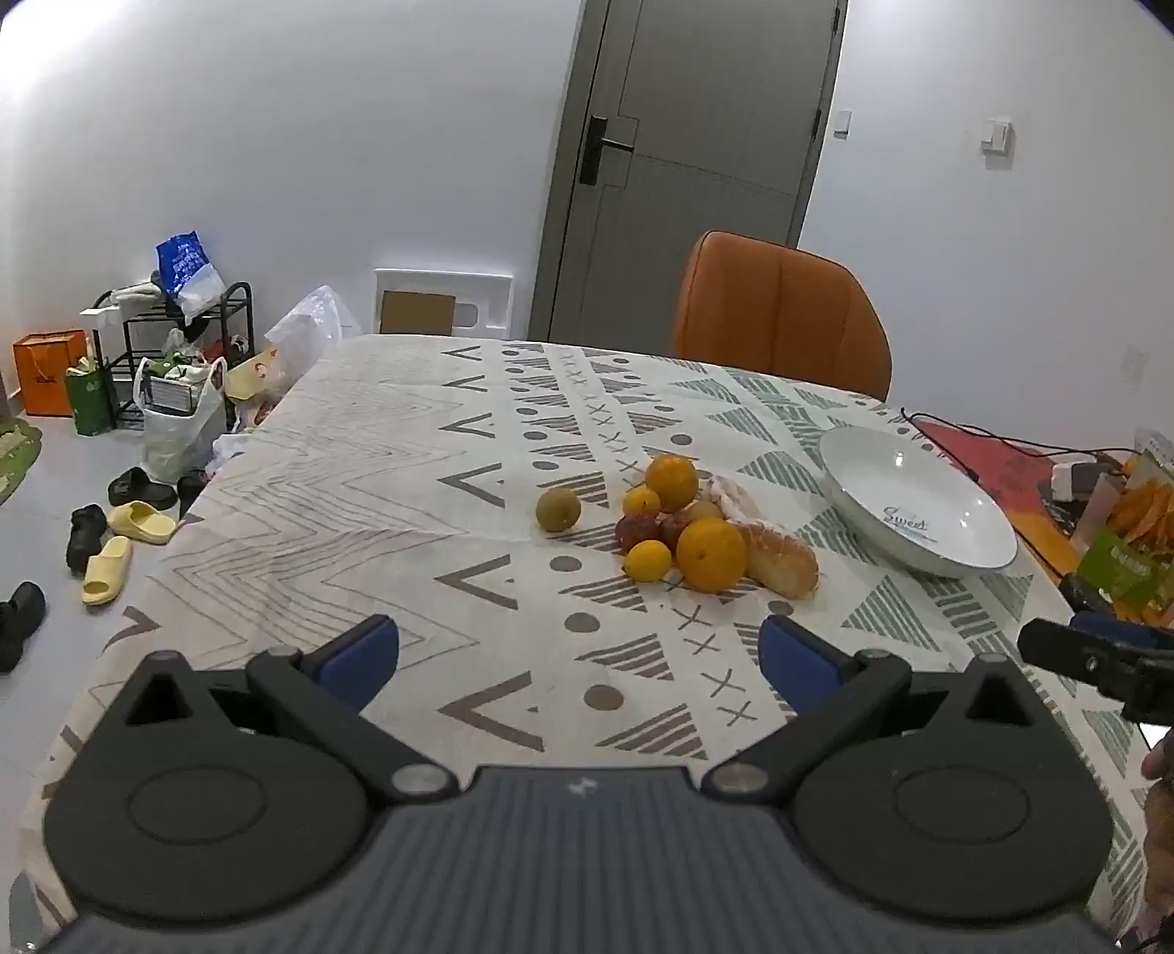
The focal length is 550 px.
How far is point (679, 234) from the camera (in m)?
1.681
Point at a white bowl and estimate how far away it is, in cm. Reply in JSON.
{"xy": [915, 505], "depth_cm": 44.5}
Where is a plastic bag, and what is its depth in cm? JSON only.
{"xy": [177, 442], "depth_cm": 131.4}
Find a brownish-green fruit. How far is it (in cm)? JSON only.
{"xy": [556, 511], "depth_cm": 33.0}
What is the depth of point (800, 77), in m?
1.376
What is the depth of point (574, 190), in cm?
156.2
